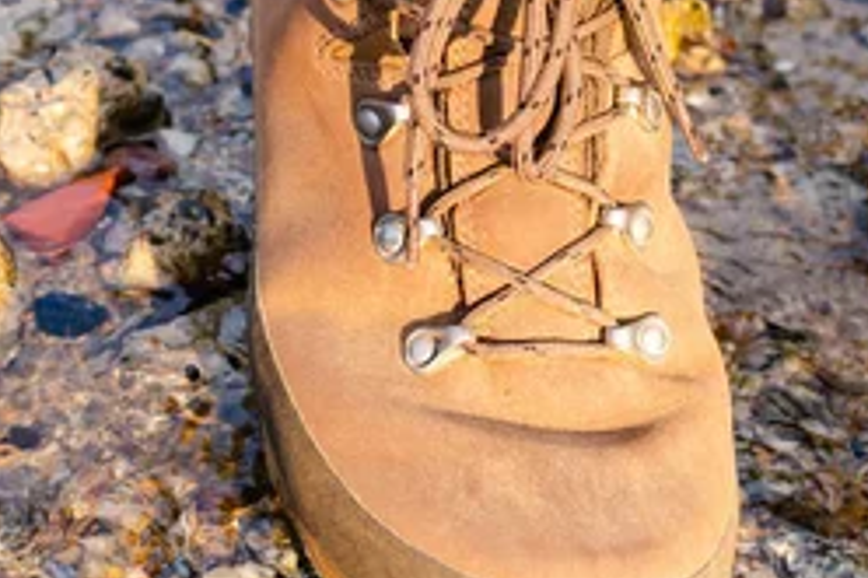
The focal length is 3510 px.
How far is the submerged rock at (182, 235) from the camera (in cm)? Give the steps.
Edges: (121, 256), (246, 256)
Physical size ~ 3.2 cm
Apparent size = 246 - 121 = 125 px
Distance = focal length * physical size / apparent size = 3510 * 3.2 / 125 = 89.9 cm
